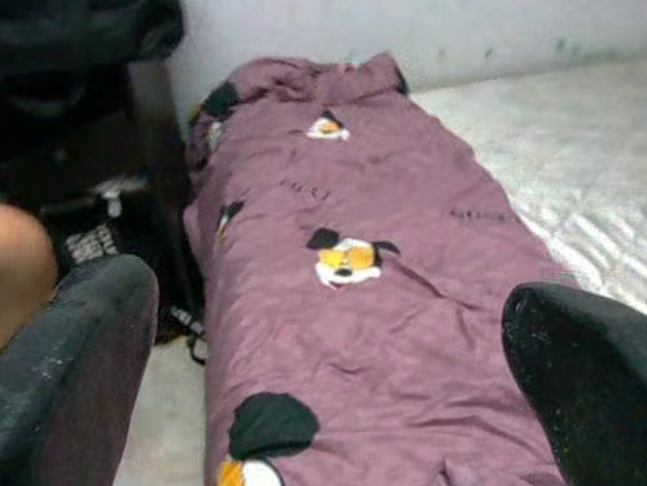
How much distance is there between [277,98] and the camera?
4.076 ft

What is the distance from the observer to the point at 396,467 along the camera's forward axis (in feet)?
1.470

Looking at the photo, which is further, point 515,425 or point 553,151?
point 553,151

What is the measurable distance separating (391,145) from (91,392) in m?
0.977

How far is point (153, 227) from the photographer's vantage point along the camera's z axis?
3.674 feet

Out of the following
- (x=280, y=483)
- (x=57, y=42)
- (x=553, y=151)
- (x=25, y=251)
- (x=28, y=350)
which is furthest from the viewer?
(x=553, y=151)

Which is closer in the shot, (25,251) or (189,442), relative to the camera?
(25,251)

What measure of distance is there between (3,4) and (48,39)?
7.7cm

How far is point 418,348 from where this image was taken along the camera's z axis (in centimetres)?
57.4

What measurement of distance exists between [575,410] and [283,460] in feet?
1.424

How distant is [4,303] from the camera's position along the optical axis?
0.696 metres

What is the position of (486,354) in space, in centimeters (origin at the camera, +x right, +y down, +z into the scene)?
(15.9, 10.9, 55.3)

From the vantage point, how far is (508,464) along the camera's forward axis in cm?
42.2

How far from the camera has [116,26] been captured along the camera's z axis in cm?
86.7

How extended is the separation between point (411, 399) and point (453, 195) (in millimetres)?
412

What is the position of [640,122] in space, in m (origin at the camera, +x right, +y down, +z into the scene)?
(0.590, -0.224, 1.069)

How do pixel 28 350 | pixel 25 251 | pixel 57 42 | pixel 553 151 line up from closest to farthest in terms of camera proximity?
1. pixel 28 350
2. pixel 25 251
3. pixel 57 42
4. pixel 553 151

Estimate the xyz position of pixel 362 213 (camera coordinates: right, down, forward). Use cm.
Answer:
(5.6, -4.3, 83.2)

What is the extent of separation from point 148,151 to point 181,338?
17.36 inches

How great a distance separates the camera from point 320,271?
0.725m

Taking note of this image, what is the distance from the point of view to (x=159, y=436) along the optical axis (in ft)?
3.344

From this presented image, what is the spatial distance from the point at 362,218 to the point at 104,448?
0.751 m

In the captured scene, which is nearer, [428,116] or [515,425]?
[515,425]
